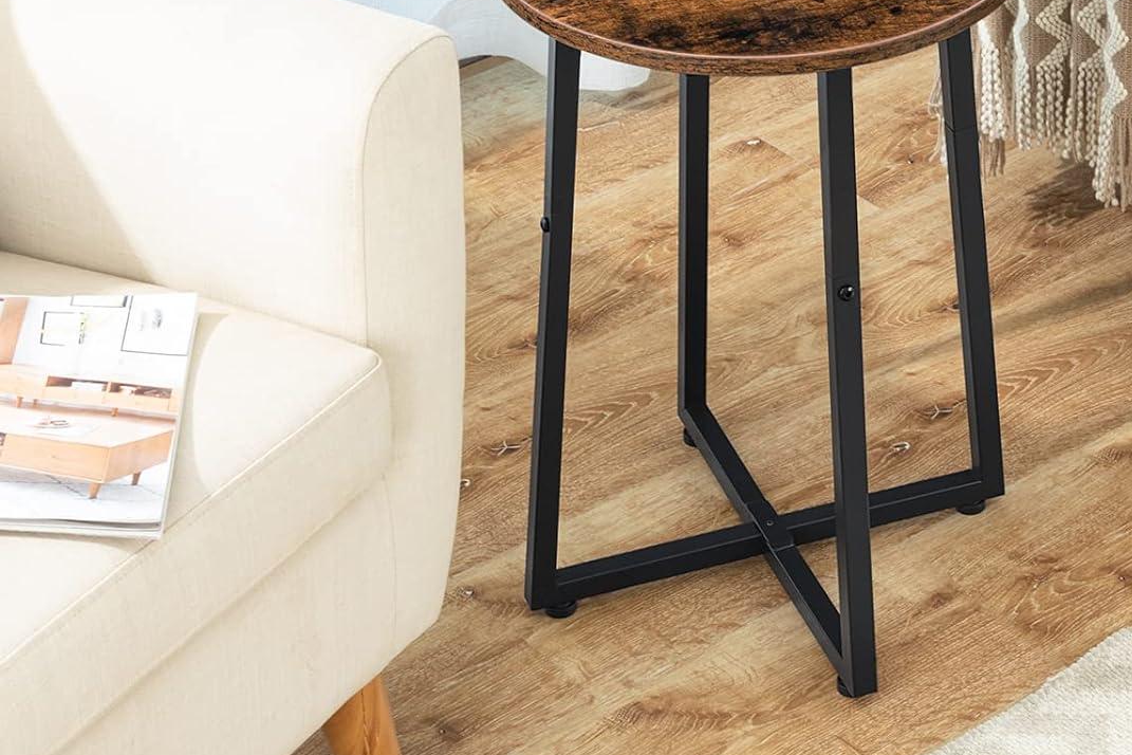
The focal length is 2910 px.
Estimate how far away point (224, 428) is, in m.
1.808
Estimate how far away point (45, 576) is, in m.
1.710
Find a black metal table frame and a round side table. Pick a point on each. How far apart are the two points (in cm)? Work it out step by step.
Black metal table frame: pixel (842, 363), depth ≈ 206.0 cm
Round side table: pixel (764, 33), depth ≈ 194.8 cm
Gap in the image plane ≈ 23.7 cm
Depth gap = 206.0 - 194.8 = 11.2 cm
Straight-line distance = √(gap in the image plane² + depth gap²) = √(23.7² + 11.2²) = 26.2 cm
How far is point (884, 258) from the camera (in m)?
2.691
